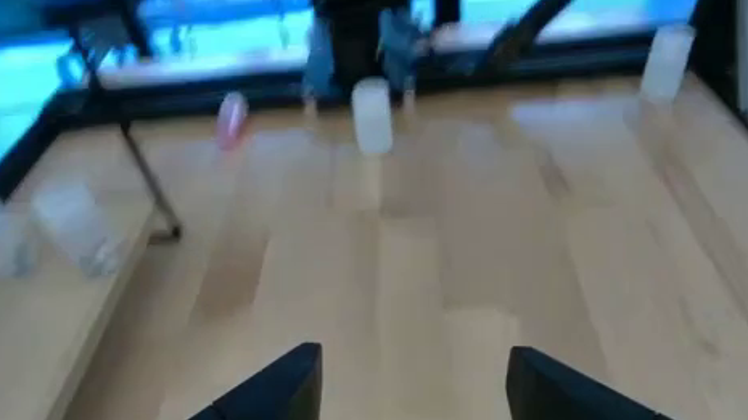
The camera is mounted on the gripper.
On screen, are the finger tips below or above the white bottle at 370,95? below
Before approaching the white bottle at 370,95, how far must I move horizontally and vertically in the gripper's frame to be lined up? left 0.011 m, then up 0.052 m
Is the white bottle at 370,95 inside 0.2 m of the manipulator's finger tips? no
